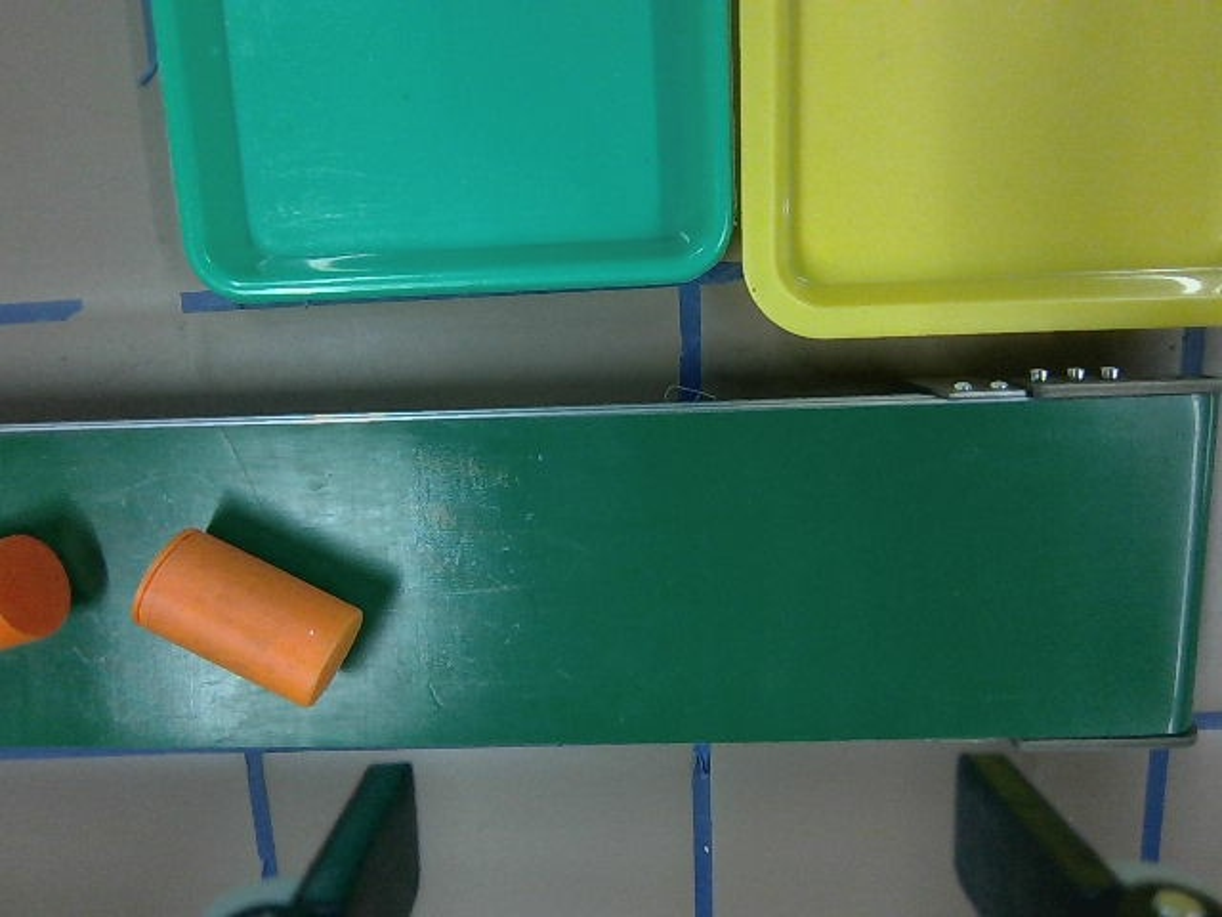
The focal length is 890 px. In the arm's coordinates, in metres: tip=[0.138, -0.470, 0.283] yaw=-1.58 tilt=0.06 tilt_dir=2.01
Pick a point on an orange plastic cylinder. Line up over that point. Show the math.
Orange plastic cylinder: pixel (210, 597)
Spot straight below the gripper: (670, 524)
Gap right in the picture ~ -0.189 m
Gap up in the picture ~ -0.023 m
Picture right, in the arm's axes = (cos(yaw), sin(yaw)) = (cos(-1.58), sin(-1.58)) = (-0.009, -1.000)
Picture up, in the arm's axes = (-sin(yaw), cos(yaw)) = (1.000, -0.009)
Move = gap right * picture right + gap up * picture up = -0.189 * (-0.009, -1.000) + (-0.023) * (1.000, -0.009) = (-0.021, 0.189) m
Goal = tip + move = (0.138, -0.470) + (-0.021, 0.189) = (0.117, -0.281) m
Distance to move = sqrt((-0.021)**2 + 0.189**2) = 0.190 m
Already lined up (within 0.02 m)? 0.190 >= 0.02, so no
